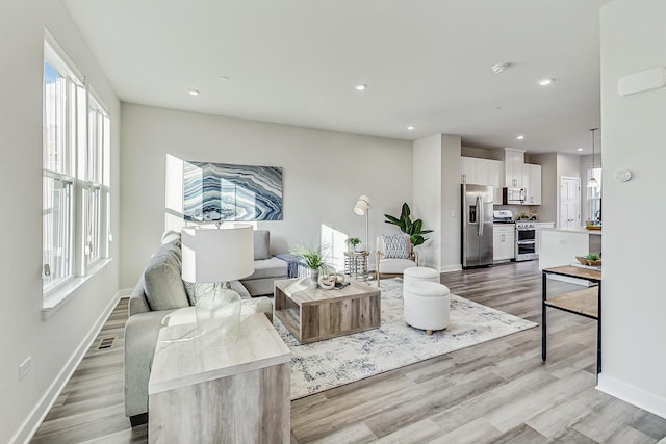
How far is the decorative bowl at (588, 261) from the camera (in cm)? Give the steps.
Opposite edges: (577, 260), (601, 262)
True size ≈ 23.4 cm
Size in pixels = sqrt((601 - 577)^2 + (262 - 260)^2) = 24 px
Focal length ≈ 300 px
Distance from the camera = focal length * true size / size in pixels = 300 * 23.4 / 24 = 292.5 cm
